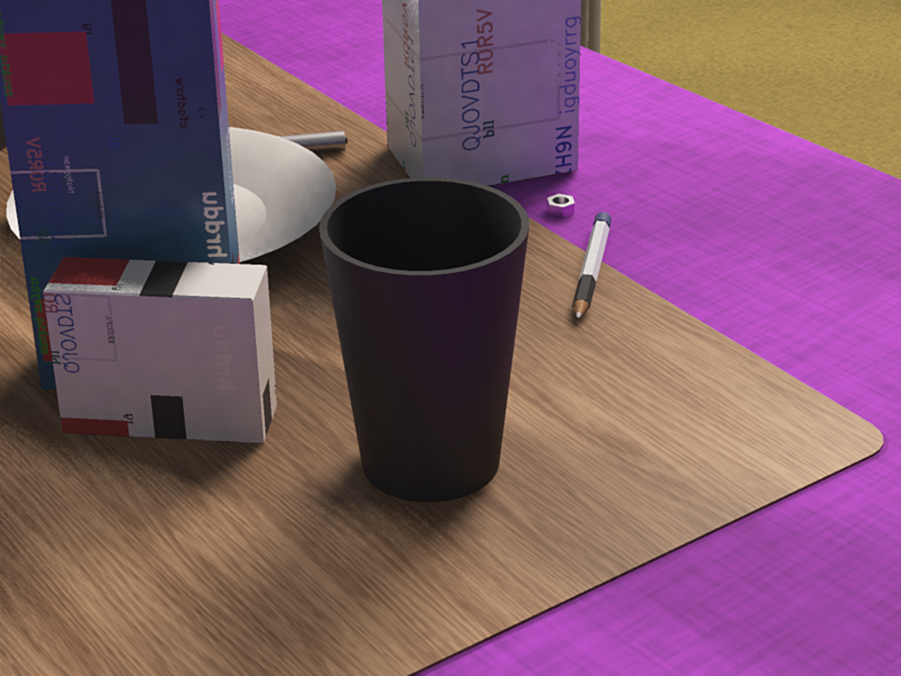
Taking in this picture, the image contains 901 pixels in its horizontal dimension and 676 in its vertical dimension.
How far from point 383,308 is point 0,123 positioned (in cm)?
41.6

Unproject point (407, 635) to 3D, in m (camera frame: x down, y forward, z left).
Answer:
(0.109, 0.748, 0.016)

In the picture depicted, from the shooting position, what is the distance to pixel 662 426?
865 mm

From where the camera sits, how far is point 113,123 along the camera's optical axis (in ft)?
2.732

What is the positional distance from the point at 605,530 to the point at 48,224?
10.50 inches

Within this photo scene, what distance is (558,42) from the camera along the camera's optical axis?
1034 mm

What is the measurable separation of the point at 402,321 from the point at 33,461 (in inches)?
7.33

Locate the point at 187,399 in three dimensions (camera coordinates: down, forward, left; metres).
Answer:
(0.026, 0.851, 0.110)

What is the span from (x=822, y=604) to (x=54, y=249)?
13.81 inches

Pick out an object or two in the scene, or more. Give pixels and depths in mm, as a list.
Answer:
- cup (427, 327): 767 mm
- nut (560, 206): 1030 mm

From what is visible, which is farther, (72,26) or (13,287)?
(13,287)

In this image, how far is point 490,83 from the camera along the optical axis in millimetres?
1033

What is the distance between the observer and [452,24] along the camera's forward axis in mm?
1010

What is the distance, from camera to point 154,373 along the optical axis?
84.6 centimetres

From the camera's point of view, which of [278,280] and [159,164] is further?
[278,280]

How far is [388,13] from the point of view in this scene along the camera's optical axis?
3.460 ft

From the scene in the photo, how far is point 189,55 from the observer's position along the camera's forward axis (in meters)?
0.818

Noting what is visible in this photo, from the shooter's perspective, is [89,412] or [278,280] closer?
[89,412]
